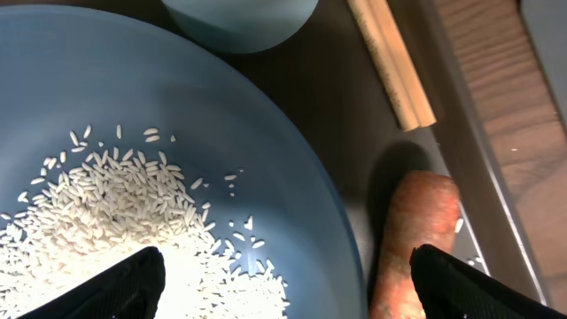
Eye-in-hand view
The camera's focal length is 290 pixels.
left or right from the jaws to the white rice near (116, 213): left
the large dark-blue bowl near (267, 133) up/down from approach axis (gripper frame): 4 centimetres up
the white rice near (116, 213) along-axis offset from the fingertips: 4 centimetres
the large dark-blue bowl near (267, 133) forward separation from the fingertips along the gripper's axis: 2 centimetres
